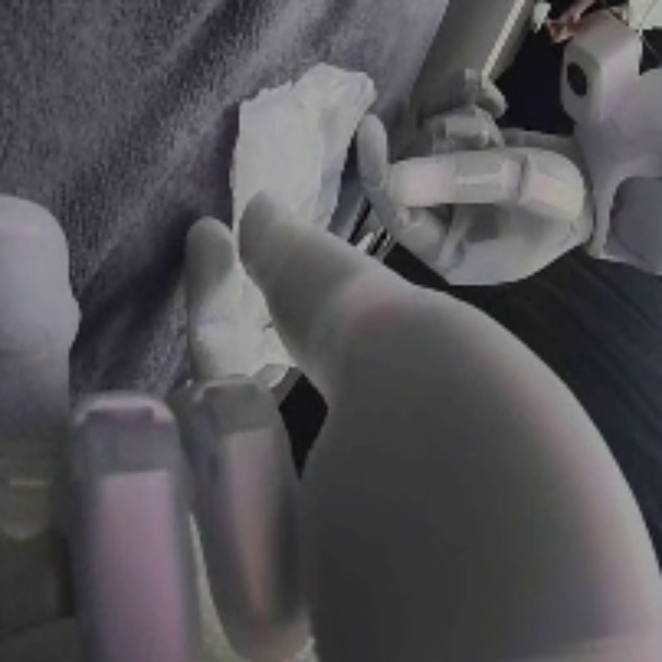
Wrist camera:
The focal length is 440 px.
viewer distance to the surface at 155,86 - 8.6 centimeters
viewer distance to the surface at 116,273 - 10.8 centimeters
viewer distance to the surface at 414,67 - 25.2 centimeters
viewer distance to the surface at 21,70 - 5.8 centimeters
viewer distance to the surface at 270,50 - 11.5 centimeters
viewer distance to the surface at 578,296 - 165.8 centimeters
